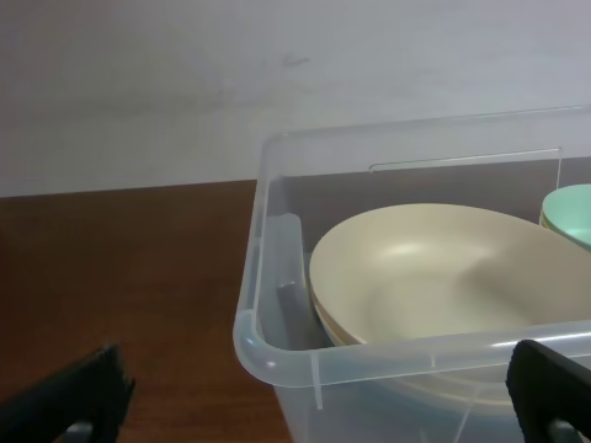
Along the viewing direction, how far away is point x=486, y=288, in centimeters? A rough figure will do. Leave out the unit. 31
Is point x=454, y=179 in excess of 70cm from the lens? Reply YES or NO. NO
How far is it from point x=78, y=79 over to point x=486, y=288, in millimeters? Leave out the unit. 586
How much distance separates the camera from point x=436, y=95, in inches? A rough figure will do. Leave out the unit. 22
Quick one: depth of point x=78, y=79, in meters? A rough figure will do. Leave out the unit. 0.58
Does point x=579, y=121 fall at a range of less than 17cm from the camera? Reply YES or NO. NO
